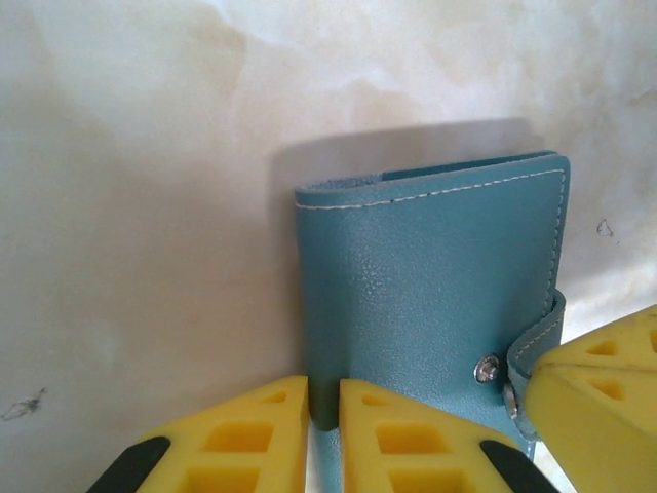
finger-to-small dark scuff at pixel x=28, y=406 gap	5.8 cm
